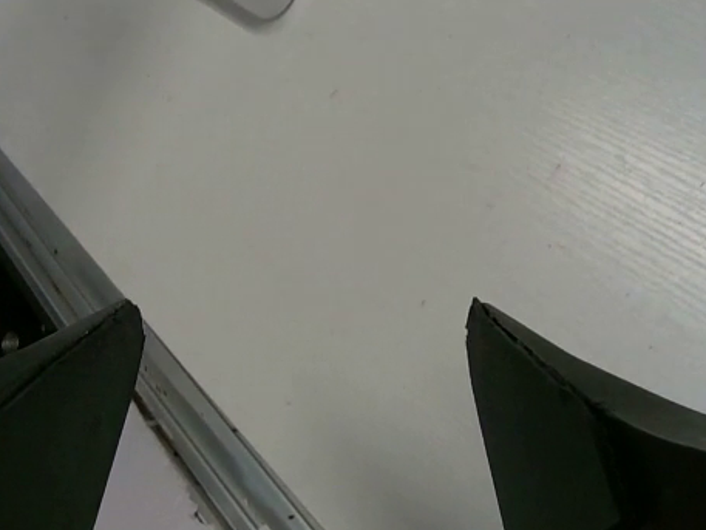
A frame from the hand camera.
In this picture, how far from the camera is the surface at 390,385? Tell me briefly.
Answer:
The depth is 33.4 cm.
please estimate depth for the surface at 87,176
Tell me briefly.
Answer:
Close to 47.6 cm.
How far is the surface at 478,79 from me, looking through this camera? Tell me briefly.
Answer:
Around 33.5 cm.
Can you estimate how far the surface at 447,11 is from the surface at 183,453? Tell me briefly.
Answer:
Estimated: 32.0 cm.
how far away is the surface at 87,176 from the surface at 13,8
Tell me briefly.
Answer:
approx 22.9 cm
